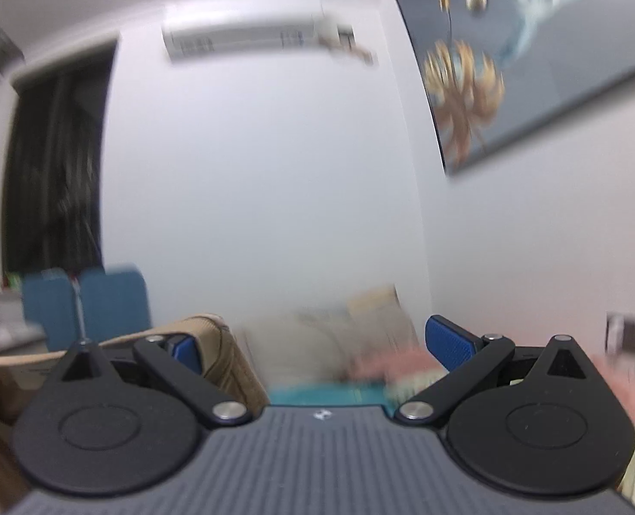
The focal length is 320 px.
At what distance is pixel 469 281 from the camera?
3.676 ft

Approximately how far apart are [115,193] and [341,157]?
112.5cm

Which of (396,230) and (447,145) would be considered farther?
(396,230)

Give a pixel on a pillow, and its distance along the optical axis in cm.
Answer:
(319, 342), 119.9 cm

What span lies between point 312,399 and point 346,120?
122.5 cm

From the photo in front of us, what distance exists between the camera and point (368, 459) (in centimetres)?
4.5

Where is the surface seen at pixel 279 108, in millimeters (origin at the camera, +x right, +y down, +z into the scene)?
(-183, -710, 1413)

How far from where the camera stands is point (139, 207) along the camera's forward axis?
134.8cm

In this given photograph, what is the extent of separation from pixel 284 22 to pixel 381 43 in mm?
547

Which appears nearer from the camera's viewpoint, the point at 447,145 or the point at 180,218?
the point at 447,145

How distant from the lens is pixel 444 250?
50.03 inches

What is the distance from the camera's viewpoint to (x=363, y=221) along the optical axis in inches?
56.09

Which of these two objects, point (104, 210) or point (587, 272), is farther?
point (104, 210)

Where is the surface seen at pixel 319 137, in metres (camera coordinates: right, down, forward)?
(0.008, -0.560, 1.422)

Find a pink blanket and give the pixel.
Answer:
(388, 363)

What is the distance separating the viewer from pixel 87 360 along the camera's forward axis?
7.1 centimetres

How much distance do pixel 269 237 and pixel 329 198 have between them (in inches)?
12.39

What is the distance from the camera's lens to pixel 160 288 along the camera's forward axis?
1348mm

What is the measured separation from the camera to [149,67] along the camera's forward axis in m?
1.356
